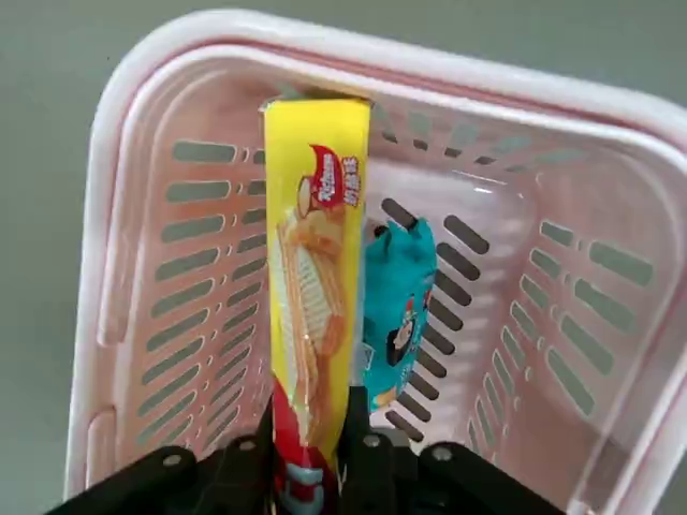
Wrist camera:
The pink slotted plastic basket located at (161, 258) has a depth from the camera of 16.9 cm.
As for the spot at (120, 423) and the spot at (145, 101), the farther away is the spot at (120, 423).
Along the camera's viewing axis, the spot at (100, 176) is 13.7 cm out.
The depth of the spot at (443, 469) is 9.6 cm.
